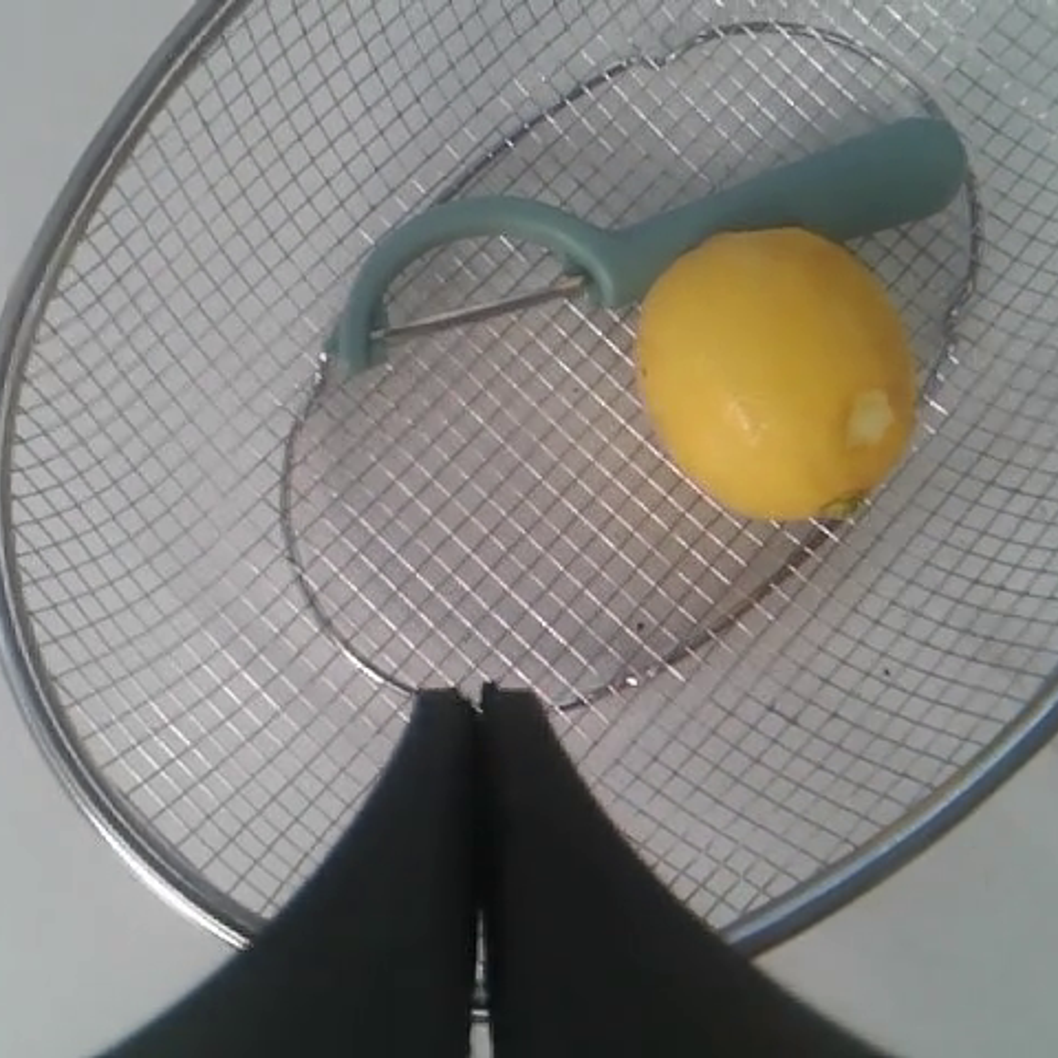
(1) In the wrist camera image, which vertical direction is the lemon at column 776, row 369 from the handle at column 898, row 175? Reply with down or up.
Solution: Down
(2) Quick check: is the lemon at column 776, row 369 less than 0.1m wide? True or false?
Solution: True
(3) Is it left or right that the lemon at column 776, row 369 needs to move in order to be horizontally centred in the image?
Solution: Left
